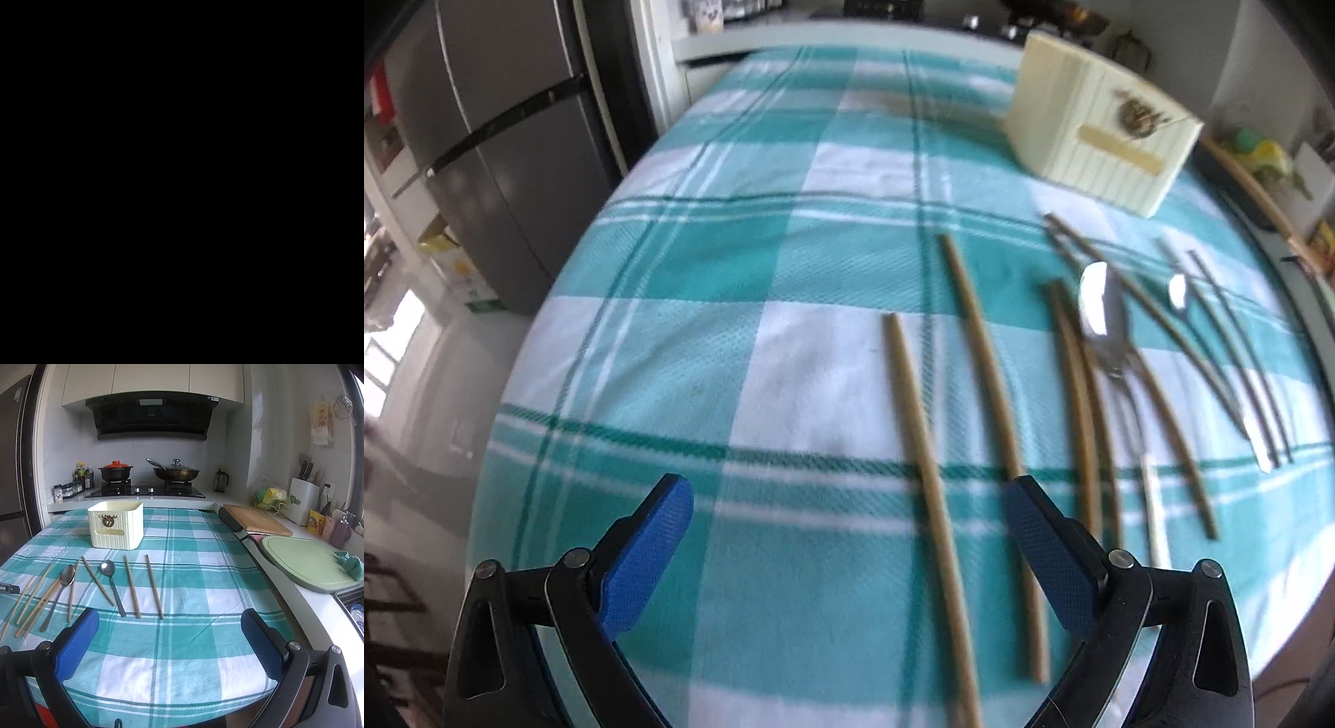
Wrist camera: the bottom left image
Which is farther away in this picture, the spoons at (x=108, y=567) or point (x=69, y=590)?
The spoons at (x=108, y=567).
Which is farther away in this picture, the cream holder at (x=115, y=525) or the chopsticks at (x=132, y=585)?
The cream holder.
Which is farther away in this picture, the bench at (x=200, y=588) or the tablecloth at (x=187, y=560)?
The tablecloth.
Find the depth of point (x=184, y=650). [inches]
9.4 in.
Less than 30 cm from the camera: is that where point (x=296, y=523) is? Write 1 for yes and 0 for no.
0
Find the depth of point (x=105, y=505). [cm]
55.0 cm.
